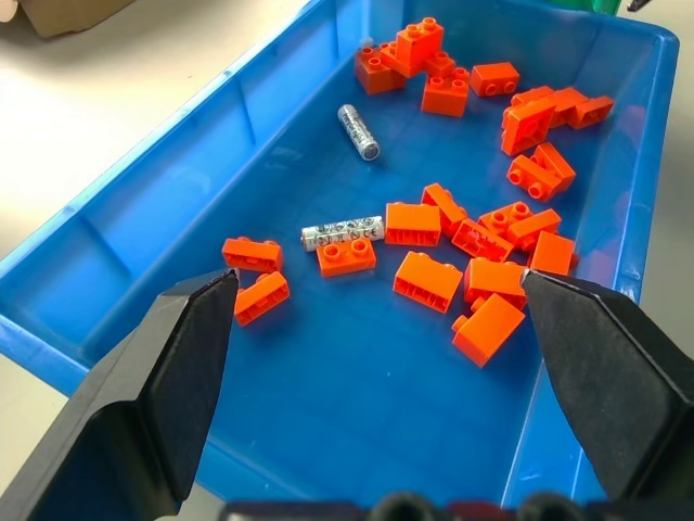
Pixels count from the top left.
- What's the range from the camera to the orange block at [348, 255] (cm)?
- about 22.5 cm
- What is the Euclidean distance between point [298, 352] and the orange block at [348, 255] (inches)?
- about 2.2 in
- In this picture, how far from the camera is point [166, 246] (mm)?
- about 232 mm
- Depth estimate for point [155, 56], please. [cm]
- about 35.8 cm
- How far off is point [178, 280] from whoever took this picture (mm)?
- about 225 mm
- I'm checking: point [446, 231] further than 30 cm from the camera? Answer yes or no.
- no
